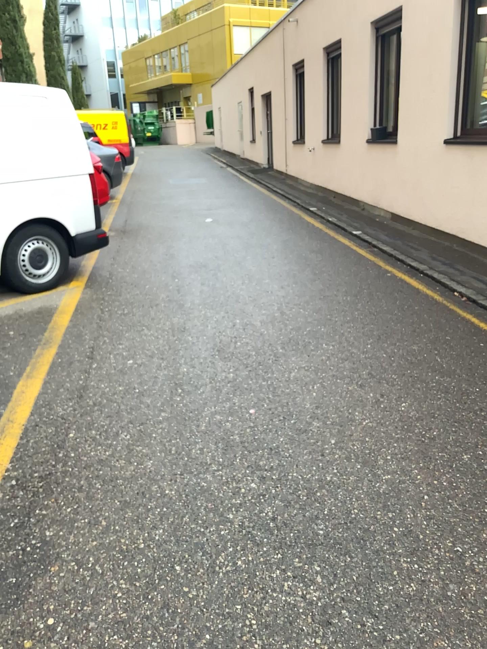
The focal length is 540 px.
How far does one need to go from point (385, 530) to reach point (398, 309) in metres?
2.83

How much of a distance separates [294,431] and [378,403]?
0.59 meters

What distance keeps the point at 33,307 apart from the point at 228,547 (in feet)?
11.1

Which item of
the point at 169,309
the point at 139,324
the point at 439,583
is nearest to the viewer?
the point at 439,583

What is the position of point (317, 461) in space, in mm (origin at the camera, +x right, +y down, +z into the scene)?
(353, 683, 2578)

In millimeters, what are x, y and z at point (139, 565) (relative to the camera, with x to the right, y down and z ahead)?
(-373, 899, 1971)

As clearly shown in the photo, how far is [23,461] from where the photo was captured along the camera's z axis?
2.59 meters

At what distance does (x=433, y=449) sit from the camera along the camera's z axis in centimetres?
267

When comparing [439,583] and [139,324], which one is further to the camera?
[139,324]

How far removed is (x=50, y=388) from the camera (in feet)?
11.0

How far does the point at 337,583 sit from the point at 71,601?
0.91 m

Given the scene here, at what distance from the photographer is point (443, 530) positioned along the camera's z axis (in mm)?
2125

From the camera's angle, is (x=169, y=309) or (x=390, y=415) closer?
(x=390, y=415)

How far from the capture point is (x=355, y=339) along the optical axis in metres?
4.03

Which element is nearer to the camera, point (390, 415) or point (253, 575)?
point (253, 575)

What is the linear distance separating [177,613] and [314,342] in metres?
2.44

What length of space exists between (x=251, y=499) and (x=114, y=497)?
588 mm

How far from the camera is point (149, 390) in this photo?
329 cm

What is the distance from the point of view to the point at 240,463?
2.57 metres

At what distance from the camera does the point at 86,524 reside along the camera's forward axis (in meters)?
2.18

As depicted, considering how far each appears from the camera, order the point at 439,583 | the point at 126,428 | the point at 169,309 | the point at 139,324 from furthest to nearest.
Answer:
1. the point at 169,309
2. the point at 139,324
3. the point at 126,428
4. the point at 439,583

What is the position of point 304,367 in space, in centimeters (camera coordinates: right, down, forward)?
(41, 33, 357)

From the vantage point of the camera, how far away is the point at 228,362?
3.65 m
